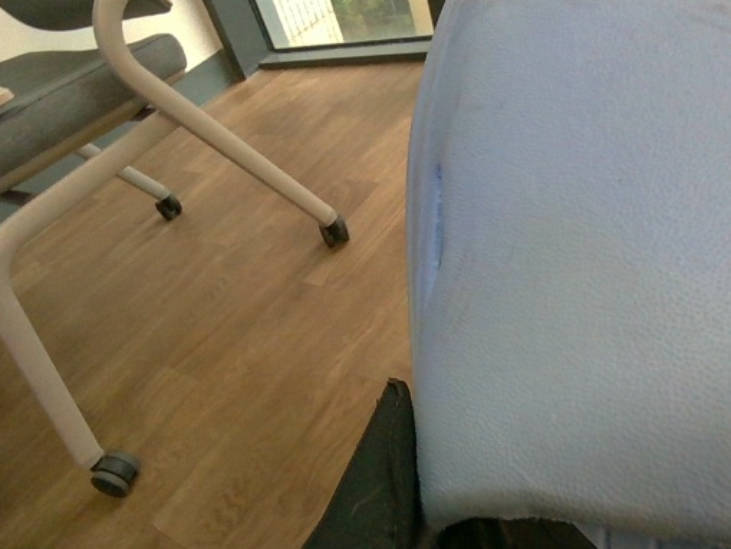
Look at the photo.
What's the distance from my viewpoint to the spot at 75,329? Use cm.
110.6 cm.

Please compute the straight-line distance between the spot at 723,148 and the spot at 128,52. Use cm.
73.8 cm.

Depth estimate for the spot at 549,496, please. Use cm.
6.2 cm.

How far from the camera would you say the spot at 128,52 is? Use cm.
68.0 cm.

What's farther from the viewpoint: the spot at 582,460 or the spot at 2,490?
The spot at 2,490.

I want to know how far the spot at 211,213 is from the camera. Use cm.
131.9 cm.

